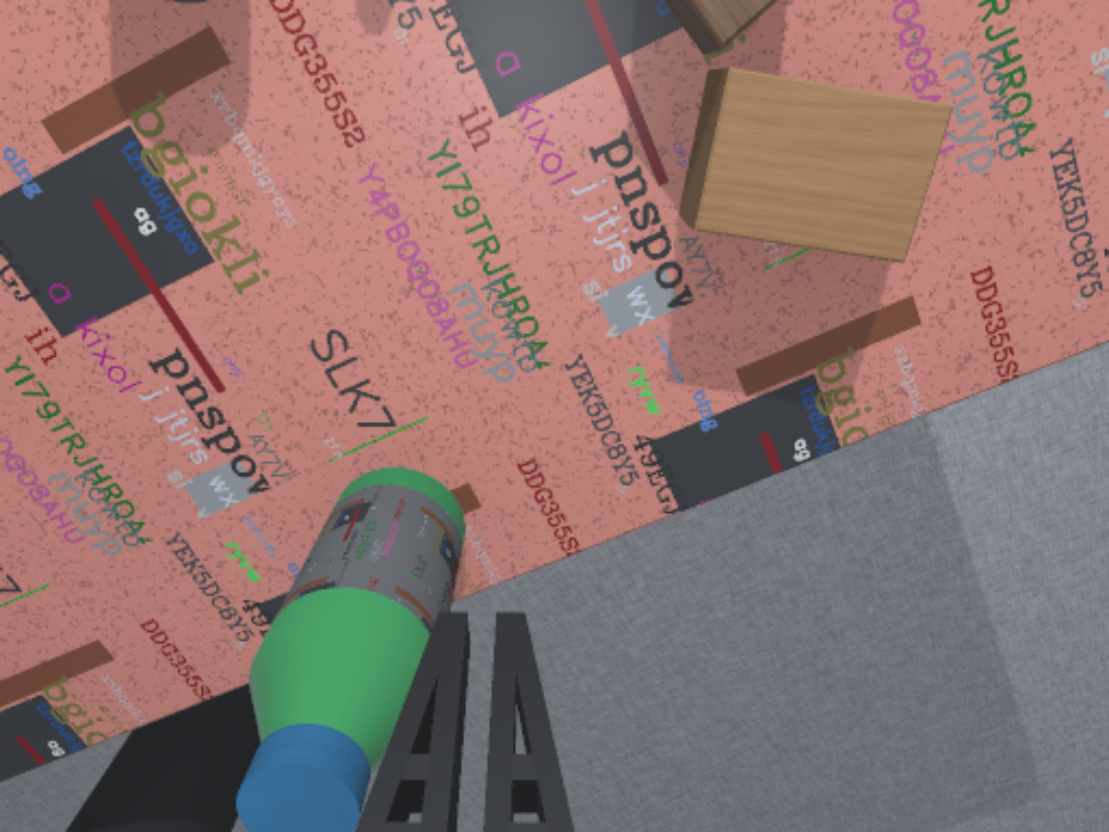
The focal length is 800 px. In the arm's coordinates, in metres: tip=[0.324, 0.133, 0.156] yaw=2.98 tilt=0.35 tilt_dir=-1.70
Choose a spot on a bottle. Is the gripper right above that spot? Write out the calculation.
Bottle: pixel (347, 651)
Spot straight below the gripper: (522, 334)
Gap right in the picture ~ -0.044 m
Gap up in the picture ~ -0.060 m
Picture right, in the arm's axes = (cos(yaw), sin(yaw)) = (cos(2.98), sin(2.98)) = (-0.987, 0.161)
Picture up, in the arm's axes = (-sin(yaw), cos(yaw)) = (-0.161, -0.987)
Move = gap right * picture right + gap up * picture up = -0.044 * (-0.987, 0.161) + (-0.060) * (-0.161, -0.987) = (0.053, 0.052) m
New position = tip + move = (0.324, 0.133) + (0.053, 0.052) = (0.377, 0.185) m
Distance to move = sqrt(0.053**2 + 0.052**2) = 0.074 m
Lined up (within 0.02 m)? 0.074 >= 0.02, so no
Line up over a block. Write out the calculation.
Block: pixel (811, 163)
Spot straight below the gripper: (522, 334)
Gap right in the picture ~ 0.087 m
Gap up in the picture ~ 0.064 m
Picture right, in the arm's axes = (cos(yaw), sin(yaw)) = (cos(2.98), sin(2.98)) = (-0.987, 0.161)
Picture up, in the arm's axes = (-sin(yaw), cos(yaw)) = (-0.161, -0.987)
Move = gap right * picture right + gap up * picture up = 0.087 * (-0.987, 0.161) + 0.064 * (-0.161, -0.987) = (-0.096, -0.049) m
New position = tip + move = (0.324, 0.133) + (-0.096, -0.049) = (0.228, 0.084) m
Distance to move = sqrt((-0.096)**2 + (-0.049)**2) = 0.108 m
Lined up before moving (within 0.02 m)? 0.108 >= 0.02, so no
